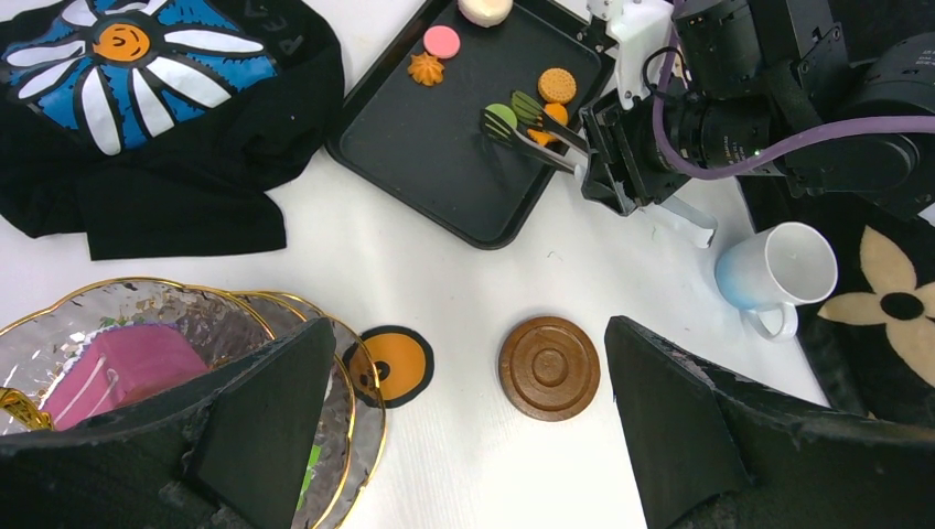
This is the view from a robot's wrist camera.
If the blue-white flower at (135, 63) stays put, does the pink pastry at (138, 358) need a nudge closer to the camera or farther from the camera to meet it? farther
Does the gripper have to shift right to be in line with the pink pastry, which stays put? no
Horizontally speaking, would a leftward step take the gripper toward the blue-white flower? yes
